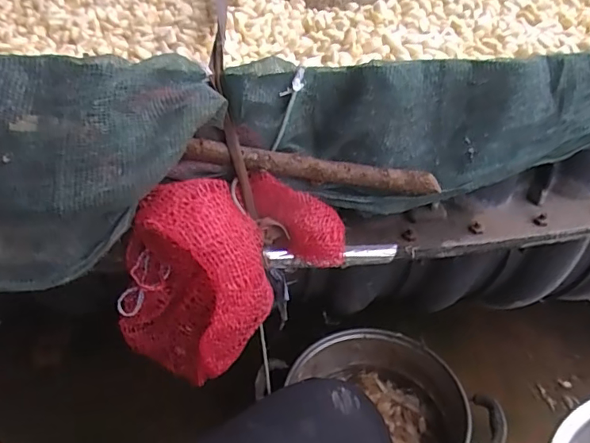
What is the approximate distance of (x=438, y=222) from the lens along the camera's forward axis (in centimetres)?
57.9

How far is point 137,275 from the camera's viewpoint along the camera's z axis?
49.7cm

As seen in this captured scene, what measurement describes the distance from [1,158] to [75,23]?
1.653 ft

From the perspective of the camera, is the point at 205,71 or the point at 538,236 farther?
the point at 538,236

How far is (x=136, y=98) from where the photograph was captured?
43.6cm

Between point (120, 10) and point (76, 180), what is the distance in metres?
0.56

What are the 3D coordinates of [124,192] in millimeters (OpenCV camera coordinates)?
(-150, -25, 430)

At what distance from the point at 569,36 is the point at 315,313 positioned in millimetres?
682

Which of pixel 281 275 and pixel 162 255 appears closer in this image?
pixel 162 255

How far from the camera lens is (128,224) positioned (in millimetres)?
459

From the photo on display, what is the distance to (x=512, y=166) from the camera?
53.1 centimetres

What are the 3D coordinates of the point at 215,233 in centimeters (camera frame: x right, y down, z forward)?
(-7.1, 1.1, 43.8)

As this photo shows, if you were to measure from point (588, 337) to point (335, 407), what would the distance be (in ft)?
2.86

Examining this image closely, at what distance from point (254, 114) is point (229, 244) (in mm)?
146

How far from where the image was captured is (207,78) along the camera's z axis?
509 millimetres

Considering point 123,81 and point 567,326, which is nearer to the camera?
point 123,81

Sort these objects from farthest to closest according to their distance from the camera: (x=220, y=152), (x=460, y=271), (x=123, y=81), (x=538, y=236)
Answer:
(x=460, y=271), (x=538, y=236), (x=220, y=152), (x=123, y=81)

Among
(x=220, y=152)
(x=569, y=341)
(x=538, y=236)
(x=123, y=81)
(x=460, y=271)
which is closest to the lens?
(x=123, y=81)

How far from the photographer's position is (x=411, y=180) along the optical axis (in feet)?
1.71

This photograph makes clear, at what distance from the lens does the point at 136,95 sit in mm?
435

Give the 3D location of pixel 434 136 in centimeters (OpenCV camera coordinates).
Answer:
(15.3, -9.4, 53.7)

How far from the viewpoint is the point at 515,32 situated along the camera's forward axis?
73.6 centimetres

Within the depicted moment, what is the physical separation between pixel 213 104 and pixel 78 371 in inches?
28.57
